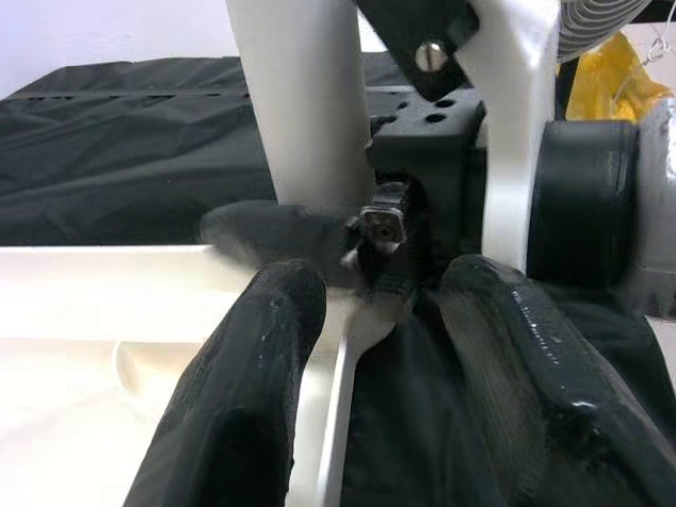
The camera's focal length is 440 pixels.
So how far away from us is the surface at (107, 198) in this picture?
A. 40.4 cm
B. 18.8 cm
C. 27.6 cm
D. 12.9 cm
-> C. 27.6 cm
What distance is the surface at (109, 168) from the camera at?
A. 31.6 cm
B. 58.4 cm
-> A. 31.6 cm
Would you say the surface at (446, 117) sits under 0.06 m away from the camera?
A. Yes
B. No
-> B. No
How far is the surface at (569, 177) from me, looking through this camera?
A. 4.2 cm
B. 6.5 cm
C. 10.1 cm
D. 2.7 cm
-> C. 10.1 cm
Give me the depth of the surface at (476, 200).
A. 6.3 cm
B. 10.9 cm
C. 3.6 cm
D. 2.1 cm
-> B. 10.9 cm
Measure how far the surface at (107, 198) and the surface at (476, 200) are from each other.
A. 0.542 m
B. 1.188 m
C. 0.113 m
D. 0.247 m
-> D. 0.247 m
